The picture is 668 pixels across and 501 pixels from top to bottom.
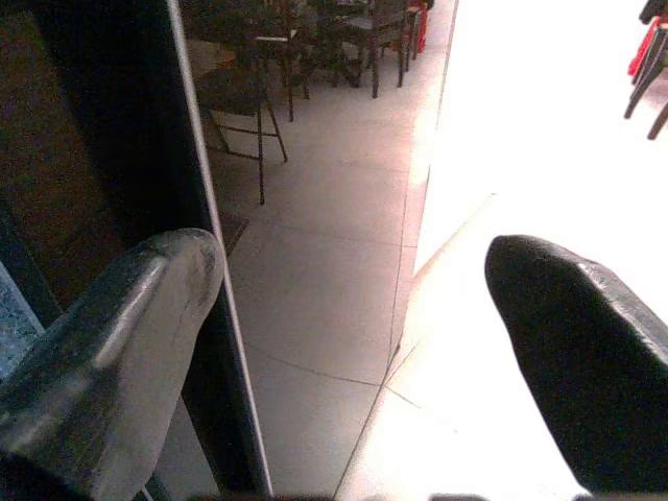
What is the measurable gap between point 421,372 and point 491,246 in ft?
2.916

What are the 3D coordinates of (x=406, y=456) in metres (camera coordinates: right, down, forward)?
(0.143, 0.418, 0.836)

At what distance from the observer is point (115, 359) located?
59mm

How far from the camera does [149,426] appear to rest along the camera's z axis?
0.067 m

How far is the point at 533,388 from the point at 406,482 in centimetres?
83.4

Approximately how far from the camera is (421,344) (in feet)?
3.205

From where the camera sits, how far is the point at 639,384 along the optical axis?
60mm

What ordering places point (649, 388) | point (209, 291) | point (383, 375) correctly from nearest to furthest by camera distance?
1. point (649, 388)
2. point (209, 291)
3. point (383, 375)

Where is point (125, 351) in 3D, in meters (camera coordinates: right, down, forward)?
(-0.030, 0.015, 0.061)

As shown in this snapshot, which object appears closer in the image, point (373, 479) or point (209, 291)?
point (209, 291)

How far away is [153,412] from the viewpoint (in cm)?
6.9

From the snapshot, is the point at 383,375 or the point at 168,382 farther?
the point at 383,375

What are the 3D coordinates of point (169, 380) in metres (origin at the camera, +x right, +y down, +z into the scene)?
(-0.029, 0.024, 0.075)

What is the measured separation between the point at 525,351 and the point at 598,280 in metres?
0.021

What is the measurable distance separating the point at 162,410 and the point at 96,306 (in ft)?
0.072

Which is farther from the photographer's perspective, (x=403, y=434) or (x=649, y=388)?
(x=403, y=434)

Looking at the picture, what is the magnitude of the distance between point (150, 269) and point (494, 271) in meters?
0.076

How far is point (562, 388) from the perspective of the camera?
7.4cm

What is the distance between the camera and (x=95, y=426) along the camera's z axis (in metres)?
0.055

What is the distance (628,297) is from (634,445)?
2.2cm

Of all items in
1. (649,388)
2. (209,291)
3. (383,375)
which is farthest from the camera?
(383,375)

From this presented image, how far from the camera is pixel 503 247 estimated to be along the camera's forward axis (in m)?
0.099

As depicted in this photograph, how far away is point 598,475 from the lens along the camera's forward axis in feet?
0.226
